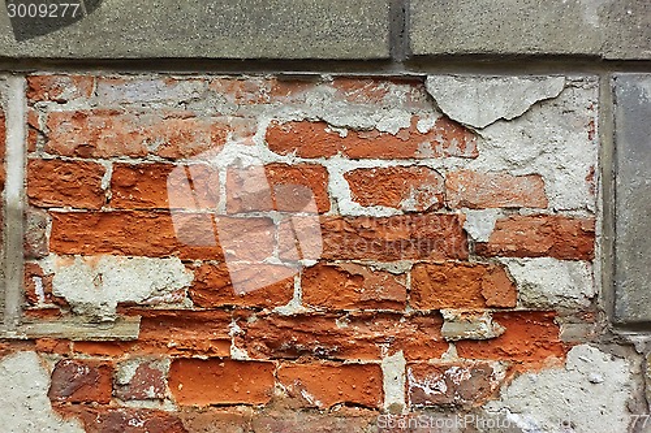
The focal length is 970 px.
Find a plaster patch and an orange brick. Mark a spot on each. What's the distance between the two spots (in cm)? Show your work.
Plaster patch: pixel (490, 96), depth ≈ 116.0 cm
Orange brick: pixel (159, 234), depth ≈ 115.9 cm
Offset in the image plane ≈ 42.6 cm
Depth offset = 116.0 − 115.9 = 0.1 cm
Distance = √(offset in the image plane² + depth offset²) = √(42.6² + 0.1²) = 42.6 cm
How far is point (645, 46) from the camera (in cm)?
115.7
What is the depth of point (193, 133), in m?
1.166
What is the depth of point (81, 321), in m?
1.159
